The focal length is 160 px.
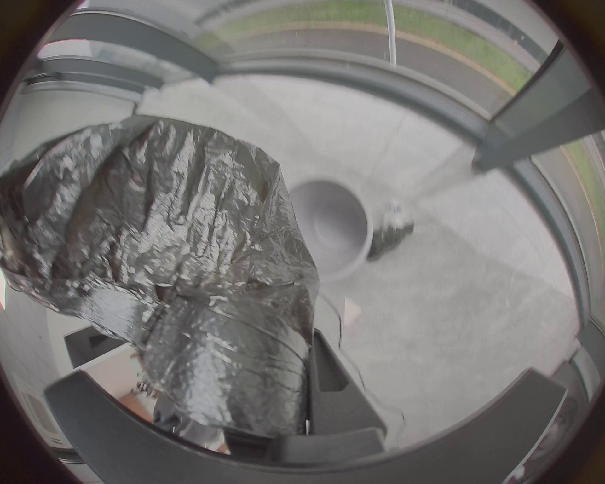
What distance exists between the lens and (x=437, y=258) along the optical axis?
1.424ft

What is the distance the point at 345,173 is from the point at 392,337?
0.632 m

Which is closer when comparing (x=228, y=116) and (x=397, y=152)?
(x=397, y=152)

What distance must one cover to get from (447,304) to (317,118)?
824 millimetres

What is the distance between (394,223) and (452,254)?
24.6 cm

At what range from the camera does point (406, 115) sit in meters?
0.399

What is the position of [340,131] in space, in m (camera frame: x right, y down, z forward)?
(0.134, -0.387, 0.500)

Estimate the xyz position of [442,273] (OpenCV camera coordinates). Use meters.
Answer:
(0.461, 0.105, 0.431)

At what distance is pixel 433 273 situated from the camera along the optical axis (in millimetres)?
445

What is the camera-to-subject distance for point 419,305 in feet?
1.553

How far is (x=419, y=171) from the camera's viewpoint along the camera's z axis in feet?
1.385

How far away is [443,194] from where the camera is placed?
1.315ft

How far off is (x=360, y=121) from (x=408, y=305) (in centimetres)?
66.1

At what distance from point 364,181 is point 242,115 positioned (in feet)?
2.195

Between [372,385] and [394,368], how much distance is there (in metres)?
0.164

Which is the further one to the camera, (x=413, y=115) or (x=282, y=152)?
(x=282, y=152)

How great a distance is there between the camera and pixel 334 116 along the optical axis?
0.499 metres

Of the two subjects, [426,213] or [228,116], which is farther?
[228,116]

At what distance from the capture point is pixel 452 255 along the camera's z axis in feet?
1.352

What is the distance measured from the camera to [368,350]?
0.570 meters

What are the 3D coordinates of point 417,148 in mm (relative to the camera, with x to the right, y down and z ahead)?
(369, -299, 409)
